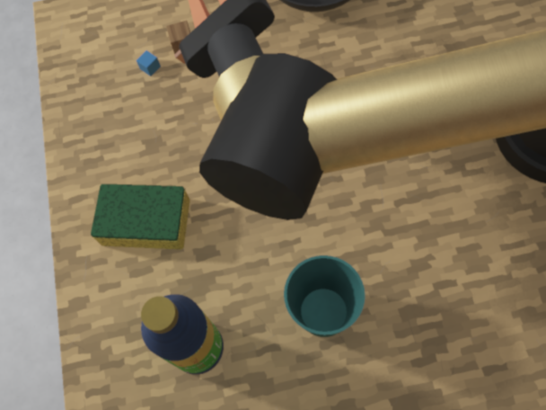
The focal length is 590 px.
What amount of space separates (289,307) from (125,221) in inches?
9.07

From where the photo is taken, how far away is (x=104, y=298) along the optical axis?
2.300ft

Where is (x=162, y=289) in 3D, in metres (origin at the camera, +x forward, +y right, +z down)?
(0.700, -0.132, 0.100)

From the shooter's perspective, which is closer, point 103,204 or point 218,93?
point 218,93

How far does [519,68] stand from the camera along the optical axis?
47.7 centimetres

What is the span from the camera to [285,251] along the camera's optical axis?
0.71 meters

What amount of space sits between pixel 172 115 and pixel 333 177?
0.23 m

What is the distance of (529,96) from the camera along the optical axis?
478 mm

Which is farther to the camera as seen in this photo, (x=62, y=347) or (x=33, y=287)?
(x=33, y=287)

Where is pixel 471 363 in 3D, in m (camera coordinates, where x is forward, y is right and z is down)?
(0.643, 0.214, 0.171)

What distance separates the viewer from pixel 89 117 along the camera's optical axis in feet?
2.63

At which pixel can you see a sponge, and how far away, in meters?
[141, 216], 0.696 meters

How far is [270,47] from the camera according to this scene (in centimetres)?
82.4

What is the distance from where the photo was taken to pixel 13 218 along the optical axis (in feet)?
5.49

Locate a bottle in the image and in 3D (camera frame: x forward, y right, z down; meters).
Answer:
[180, 334], at (0.529, -0.083, 0.116)

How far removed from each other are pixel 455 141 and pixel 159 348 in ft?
1.05

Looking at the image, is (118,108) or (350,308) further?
(118,108)

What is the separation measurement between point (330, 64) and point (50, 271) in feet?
3.67

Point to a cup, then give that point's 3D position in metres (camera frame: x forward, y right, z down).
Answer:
[324,295], at (0.679, 0.059, 0.104)

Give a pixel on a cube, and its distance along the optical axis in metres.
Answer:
(148,63), 0.803 metres

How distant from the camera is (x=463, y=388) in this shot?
2.079 ft
